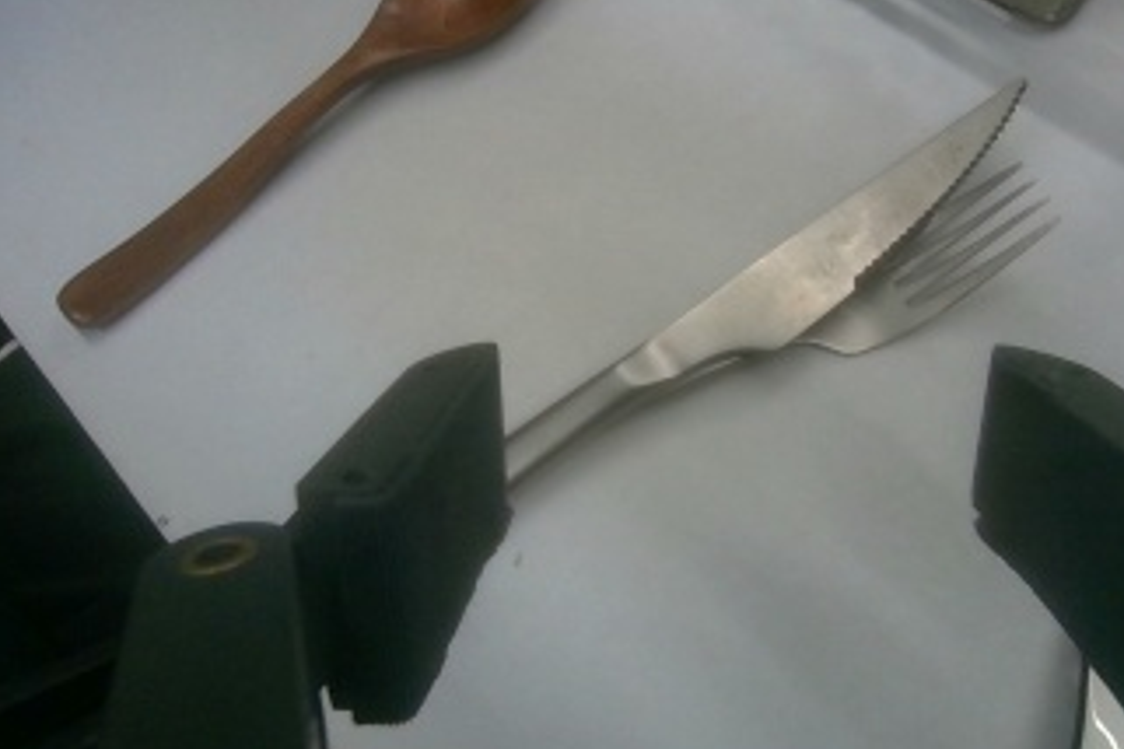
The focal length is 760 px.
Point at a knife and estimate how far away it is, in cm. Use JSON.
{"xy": [800, 281], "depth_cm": 18.5}
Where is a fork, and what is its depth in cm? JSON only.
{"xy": [975, 239], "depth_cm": 20.0}
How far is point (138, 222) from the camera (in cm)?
22.4
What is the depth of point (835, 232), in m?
0.187
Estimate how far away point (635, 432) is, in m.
0.189
